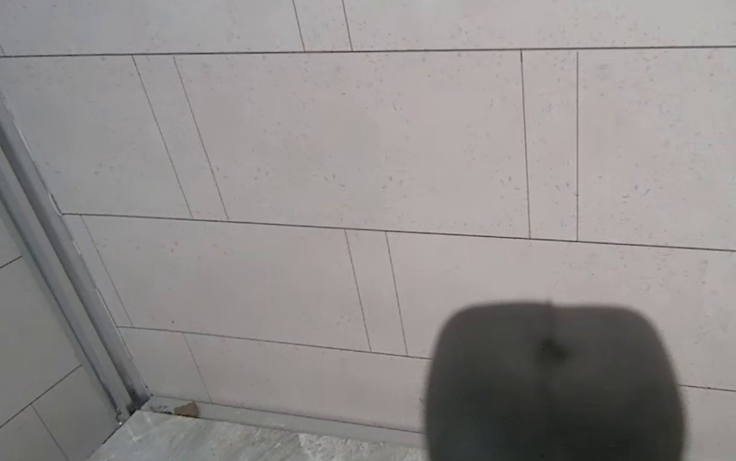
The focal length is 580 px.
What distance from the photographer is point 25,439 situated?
645 millimetres

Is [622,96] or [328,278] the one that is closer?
[622,96]

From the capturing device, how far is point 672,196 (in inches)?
14.71

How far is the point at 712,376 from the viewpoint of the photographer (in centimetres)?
41.2

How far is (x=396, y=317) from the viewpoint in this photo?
1.739 ft

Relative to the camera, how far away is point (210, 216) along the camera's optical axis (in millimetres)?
570

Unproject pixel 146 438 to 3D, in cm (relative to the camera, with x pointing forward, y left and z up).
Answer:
(64.0, 20.9, -19.6)

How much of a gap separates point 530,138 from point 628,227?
0.095m

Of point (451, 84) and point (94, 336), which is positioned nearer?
point (451, 84)

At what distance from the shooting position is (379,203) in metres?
0.486

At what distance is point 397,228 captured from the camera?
49.0 centimetres

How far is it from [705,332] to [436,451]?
43.2cm

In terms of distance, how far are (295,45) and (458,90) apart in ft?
0.402

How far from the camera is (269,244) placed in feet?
1.821

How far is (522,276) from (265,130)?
0.752 feet

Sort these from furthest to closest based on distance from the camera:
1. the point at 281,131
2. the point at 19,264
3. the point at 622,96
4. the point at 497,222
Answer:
the point at 19,264, the point at 281,131, the point at 497,222, the point at 622,96

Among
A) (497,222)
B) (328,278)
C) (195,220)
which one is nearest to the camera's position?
(497,222)

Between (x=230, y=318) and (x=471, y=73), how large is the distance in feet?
1.131

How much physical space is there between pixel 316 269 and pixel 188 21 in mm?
200

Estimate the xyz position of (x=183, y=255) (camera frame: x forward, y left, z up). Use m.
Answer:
(0.604, 0.160, -0.026)

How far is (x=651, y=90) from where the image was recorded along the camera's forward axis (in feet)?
1.158

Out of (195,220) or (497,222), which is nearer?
(497,222)

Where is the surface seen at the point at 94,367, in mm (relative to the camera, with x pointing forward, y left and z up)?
(696, 273, -139)
